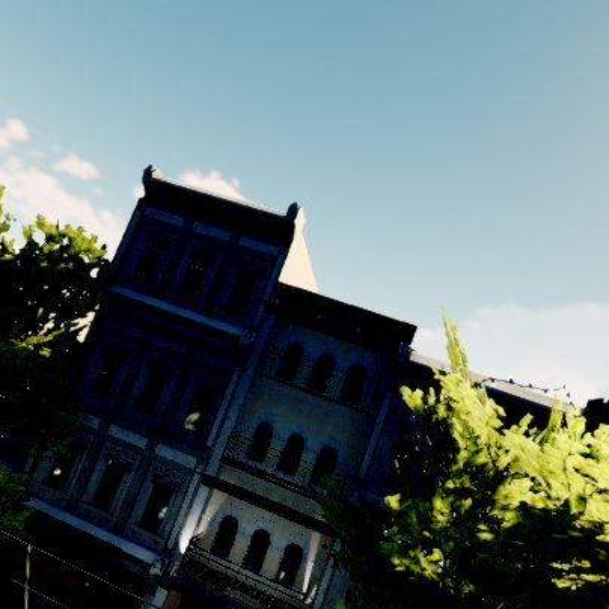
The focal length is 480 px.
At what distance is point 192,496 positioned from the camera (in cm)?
1320

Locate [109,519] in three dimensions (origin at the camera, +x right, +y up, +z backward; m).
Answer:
(-5.68, -6.29, -13.37)

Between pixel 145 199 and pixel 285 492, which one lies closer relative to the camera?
pixel 285 492

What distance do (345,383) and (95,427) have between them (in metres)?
7.63

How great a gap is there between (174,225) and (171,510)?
869 cm

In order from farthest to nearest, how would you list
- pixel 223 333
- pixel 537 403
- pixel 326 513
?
pixel 223 333, pixel 537 403, pixel 326 513

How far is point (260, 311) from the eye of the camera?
14459 mm

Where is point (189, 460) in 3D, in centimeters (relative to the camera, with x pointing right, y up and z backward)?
(-335, -457, -1355)

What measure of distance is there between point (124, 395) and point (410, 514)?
9.94m

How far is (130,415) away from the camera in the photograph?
14485 millimetres

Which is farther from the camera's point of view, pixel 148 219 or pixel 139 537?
pixel 148 219

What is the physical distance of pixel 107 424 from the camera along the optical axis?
14.0 meters

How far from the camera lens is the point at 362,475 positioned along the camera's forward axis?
12791 mm

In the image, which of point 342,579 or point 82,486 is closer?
point 342,579

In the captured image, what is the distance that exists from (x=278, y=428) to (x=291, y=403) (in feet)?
2.74

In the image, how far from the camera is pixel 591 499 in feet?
19.1

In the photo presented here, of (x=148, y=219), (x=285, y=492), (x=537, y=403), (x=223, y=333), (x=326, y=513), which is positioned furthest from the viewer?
(x=148, y=219)

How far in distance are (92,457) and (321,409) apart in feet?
22.8

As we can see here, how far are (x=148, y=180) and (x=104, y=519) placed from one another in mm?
10467

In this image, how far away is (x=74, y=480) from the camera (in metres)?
13.9

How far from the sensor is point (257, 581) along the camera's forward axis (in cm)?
1146

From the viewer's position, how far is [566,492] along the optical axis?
6.15 meters

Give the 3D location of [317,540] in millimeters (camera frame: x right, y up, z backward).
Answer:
(343, -6539, -12802)
